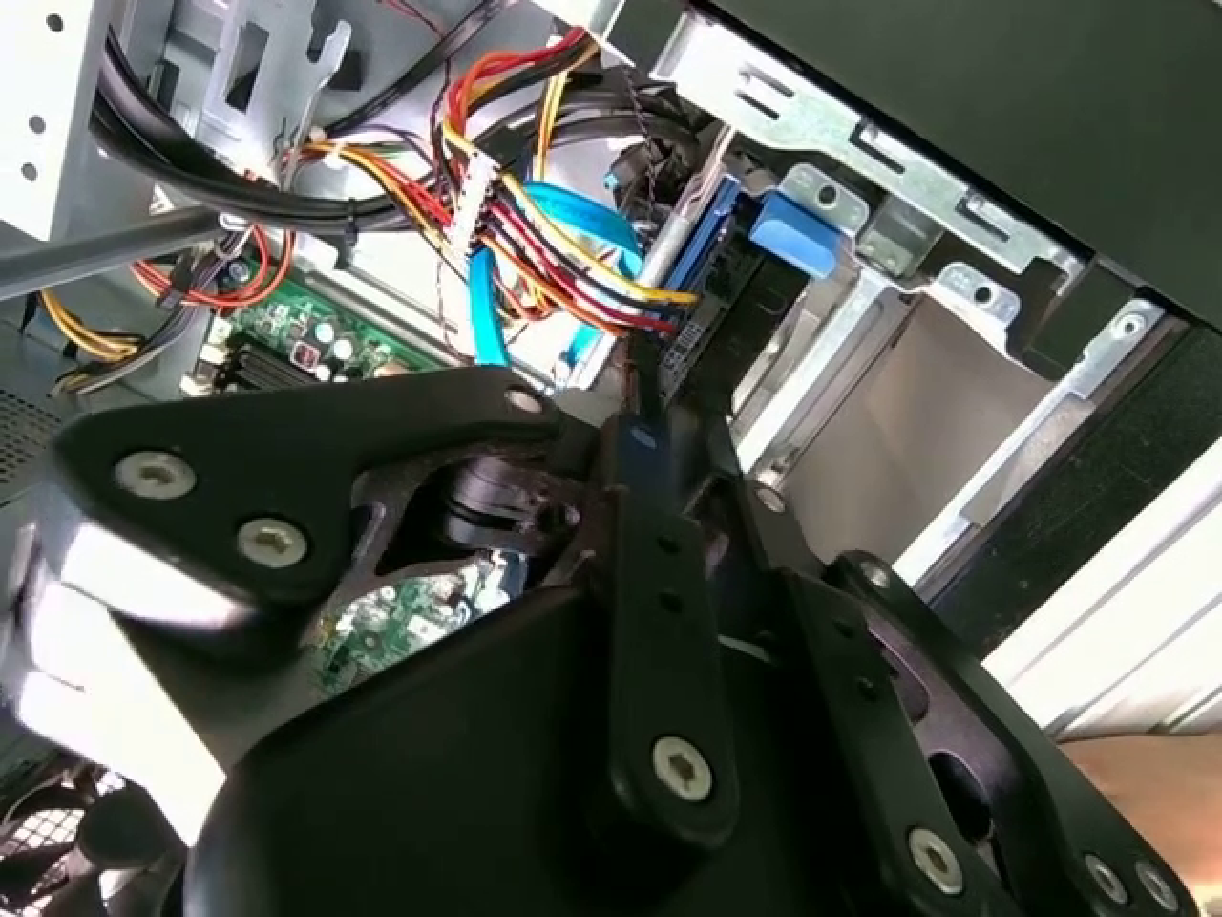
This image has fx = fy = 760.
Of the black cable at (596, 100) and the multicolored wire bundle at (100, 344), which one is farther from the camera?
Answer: multicolored wire bundle
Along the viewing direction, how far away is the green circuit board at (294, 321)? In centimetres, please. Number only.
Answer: 32.3
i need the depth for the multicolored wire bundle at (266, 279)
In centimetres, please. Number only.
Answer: 31.5
